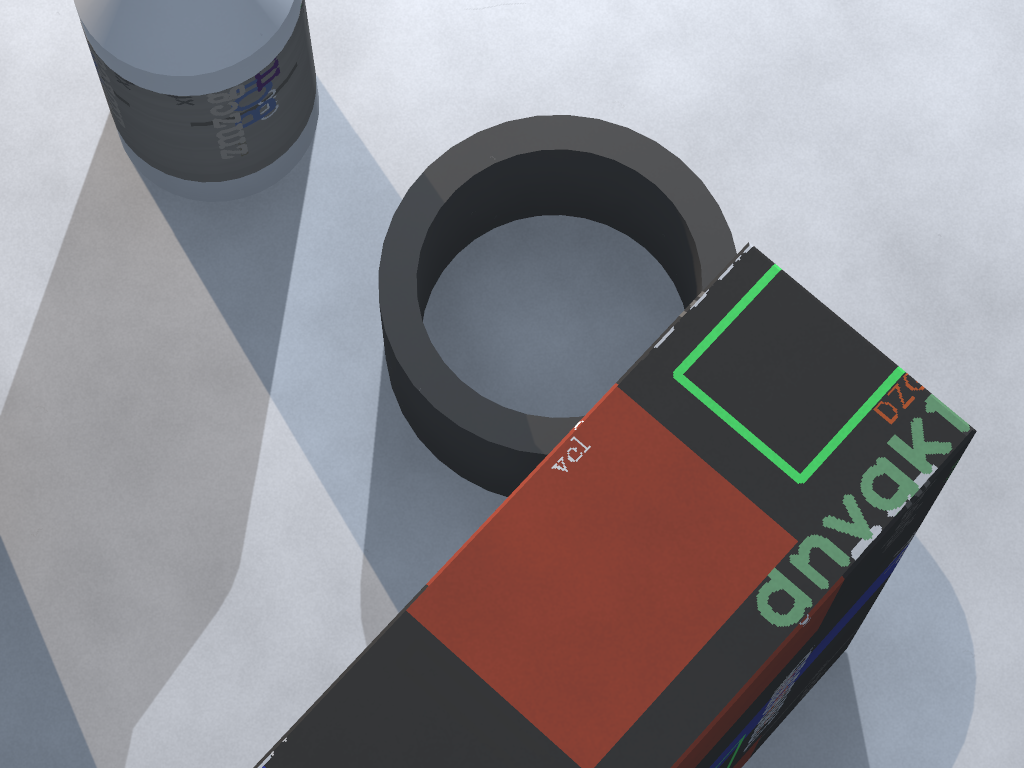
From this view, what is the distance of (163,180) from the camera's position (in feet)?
2.48

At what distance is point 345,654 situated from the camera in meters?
0.72

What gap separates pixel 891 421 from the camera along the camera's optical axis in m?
0.53

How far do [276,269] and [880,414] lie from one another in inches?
10.59

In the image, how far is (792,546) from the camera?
1.712ft

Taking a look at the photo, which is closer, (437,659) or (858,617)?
(437,659)

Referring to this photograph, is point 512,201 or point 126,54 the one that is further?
point 512,201

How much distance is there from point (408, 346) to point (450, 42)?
121 millimetres

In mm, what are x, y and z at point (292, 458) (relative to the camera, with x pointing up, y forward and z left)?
(-21, 739, 61)

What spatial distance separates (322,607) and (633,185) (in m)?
0.14

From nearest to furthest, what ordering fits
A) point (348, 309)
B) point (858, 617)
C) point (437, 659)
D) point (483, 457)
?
point (437, 659) < point (858, 617) < point (483, 457) < point (348, 309)

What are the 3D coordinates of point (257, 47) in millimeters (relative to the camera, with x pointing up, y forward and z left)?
(87, 683, 65)

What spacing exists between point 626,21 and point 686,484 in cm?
28.5

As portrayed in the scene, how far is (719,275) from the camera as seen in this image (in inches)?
21.24

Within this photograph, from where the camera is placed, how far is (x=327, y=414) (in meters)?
0.74

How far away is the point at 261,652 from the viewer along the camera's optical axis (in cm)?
72.2

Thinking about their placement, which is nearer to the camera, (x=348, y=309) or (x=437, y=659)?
(x=437, y=659)

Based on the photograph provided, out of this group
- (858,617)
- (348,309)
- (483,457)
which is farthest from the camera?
(348,309)

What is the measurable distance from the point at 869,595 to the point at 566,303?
6.27 inches

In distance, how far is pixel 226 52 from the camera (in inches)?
26.73

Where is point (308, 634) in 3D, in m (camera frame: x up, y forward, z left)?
(-0.068, 0.724, 0.055)

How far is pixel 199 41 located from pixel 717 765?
8.86 inches

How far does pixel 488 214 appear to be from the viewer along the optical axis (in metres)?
0.75
